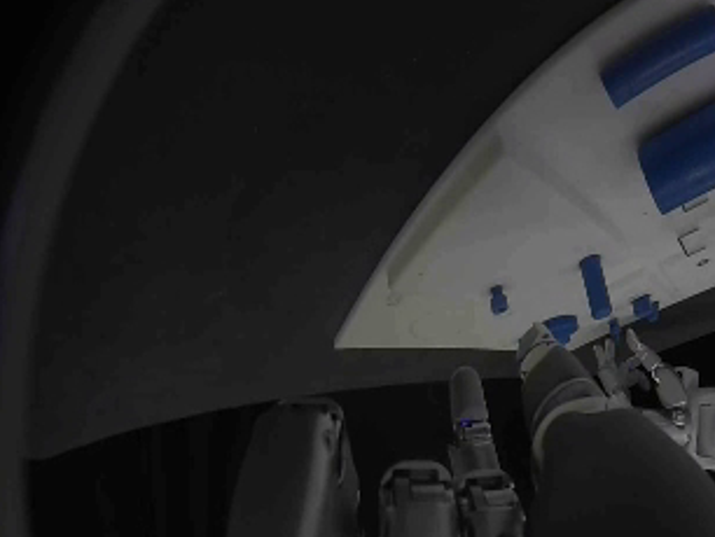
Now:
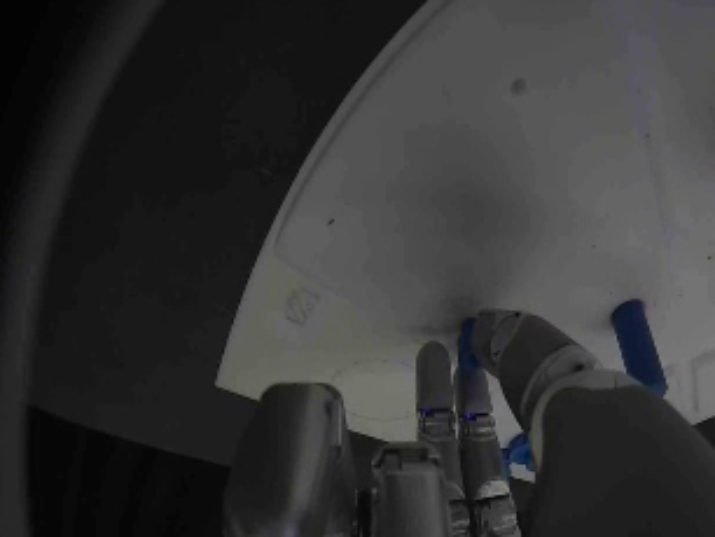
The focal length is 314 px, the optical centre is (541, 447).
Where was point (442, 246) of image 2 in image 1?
[477, 266]
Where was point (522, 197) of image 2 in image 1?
[513, 240]
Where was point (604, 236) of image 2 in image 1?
[561, 239]
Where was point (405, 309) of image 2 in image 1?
[460, 292]
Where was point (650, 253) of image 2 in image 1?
[593, 235]
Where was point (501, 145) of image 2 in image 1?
[498, 229]
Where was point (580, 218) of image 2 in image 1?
[545, 237]
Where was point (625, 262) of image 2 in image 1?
[578, 243]
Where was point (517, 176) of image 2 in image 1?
[508, 235]
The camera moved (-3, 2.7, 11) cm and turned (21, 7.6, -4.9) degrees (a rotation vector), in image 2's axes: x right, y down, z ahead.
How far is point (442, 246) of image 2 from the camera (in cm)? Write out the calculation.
In image 1: (477, 266)
Lens distortion: too large to triangulate
Depth: about 9.1 cm
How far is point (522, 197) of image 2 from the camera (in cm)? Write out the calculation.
In image 1: (513, 240)
Lens distortion: too large to triangulate
Depth: about 8.4 cm
